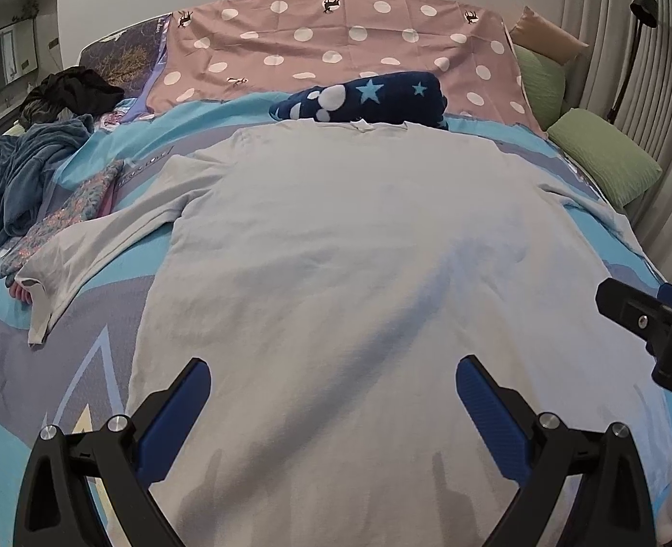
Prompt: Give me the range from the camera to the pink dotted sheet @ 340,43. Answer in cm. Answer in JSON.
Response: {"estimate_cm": 83.5}

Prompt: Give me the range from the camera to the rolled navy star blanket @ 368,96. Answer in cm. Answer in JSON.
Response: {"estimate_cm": 47.7}

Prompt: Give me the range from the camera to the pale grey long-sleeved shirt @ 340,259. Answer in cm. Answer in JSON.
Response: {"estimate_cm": 21.5}

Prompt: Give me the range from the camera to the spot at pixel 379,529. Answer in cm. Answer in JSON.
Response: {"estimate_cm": 9.9}

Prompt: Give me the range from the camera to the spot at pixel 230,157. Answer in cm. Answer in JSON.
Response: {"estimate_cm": 32.8}

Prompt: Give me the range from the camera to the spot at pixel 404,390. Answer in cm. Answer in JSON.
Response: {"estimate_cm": 15.0}

